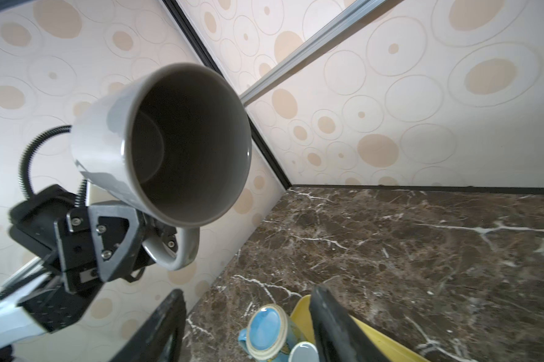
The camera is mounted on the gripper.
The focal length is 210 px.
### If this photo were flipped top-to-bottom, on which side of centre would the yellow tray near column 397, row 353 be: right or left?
Right

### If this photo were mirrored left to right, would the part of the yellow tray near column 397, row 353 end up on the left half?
Yes

